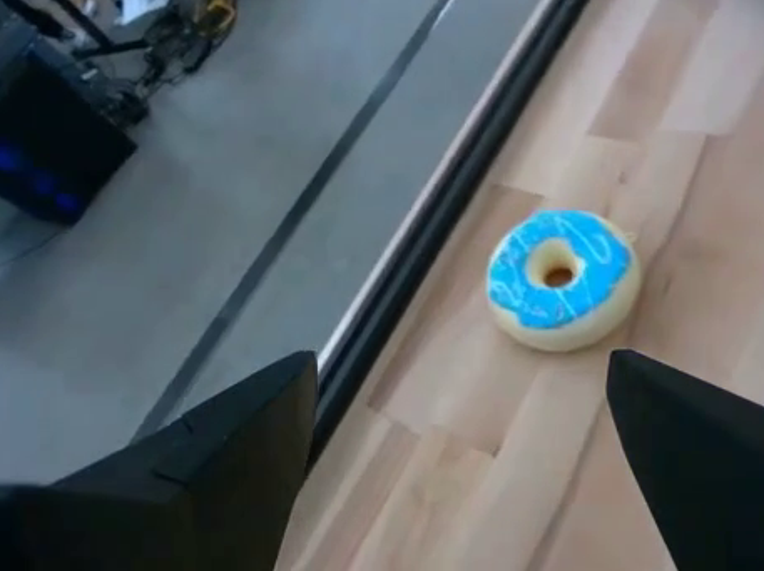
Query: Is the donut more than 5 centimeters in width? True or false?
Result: True.
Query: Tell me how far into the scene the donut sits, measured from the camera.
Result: The distance from the camera to the donut is 31 centimeters.
